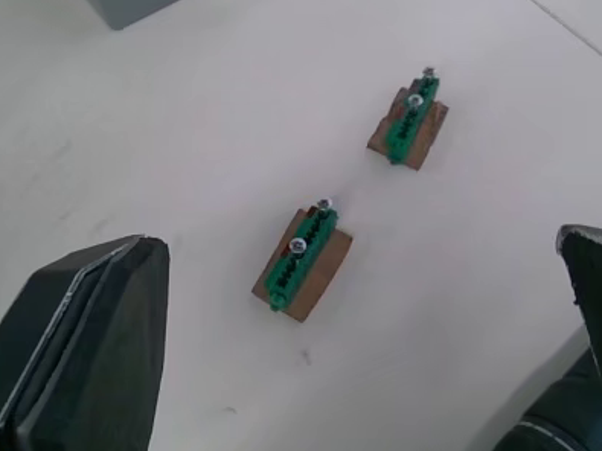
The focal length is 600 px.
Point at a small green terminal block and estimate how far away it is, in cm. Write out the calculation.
Location: (313, 233)
Edge pixels: (269, 306), (330, 203)
Size in pixels = √((330 − 269)² + (306 − 203)²) = 120 px
True size ≈ 4.7 cm
Depth = focal length × true size / size in pixels = 600 × 4.7 / 120 = 23.5 cm
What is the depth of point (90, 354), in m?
0.067
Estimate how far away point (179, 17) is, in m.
0.310
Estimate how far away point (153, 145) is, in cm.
27.5
